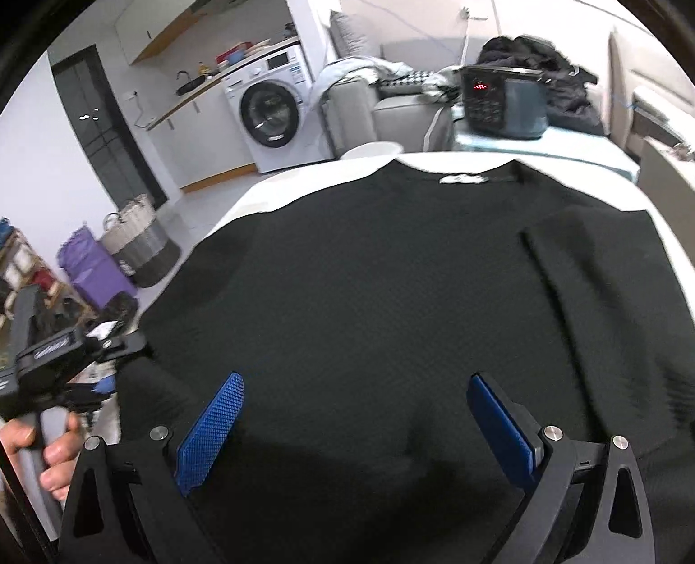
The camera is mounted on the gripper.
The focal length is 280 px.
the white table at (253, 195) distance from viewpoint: 50.6 cm
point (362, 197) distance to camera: 35.6 cm
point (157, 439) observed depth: 6.0 cm
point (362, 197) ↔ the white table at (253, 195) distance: 26.1 cm
